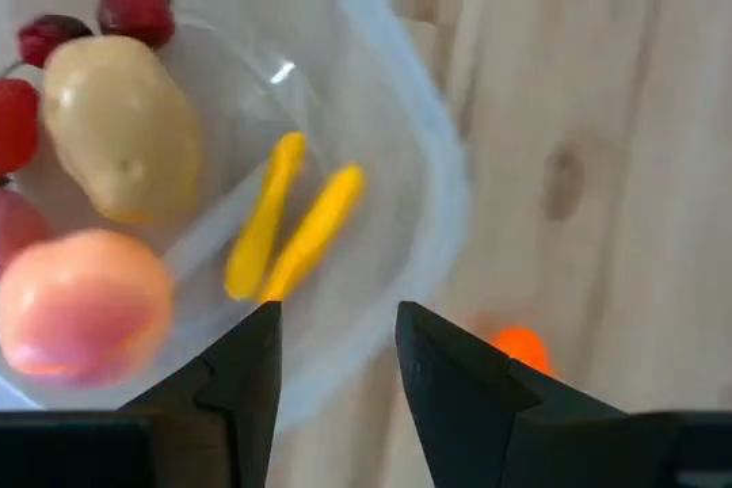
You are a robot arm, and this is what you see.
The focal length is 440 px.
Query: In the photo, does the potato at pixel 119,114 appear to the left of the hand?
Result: yes
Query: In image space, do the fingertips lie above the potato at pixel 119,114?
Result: no
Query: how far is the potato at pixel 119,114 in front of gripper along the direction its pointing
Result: about 3.4 cm
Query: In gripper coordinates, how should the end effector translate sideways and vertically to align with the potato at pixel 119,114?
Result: left: 6.4 cm, up: 4.9 cm
